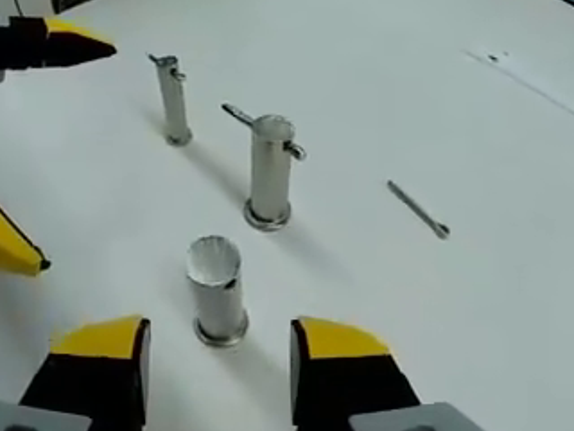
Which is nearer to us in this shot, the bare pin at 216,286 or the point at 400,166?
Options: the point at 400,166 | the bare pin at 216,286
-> the bare pin at 216,286
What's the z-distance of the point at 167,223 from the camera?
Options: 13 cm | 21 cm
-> 21 cm
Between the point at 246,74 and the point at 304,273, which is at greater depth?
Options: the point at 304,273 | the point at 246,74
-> the point at 246,74
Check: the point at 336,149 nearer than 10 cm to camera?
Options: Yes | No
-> No
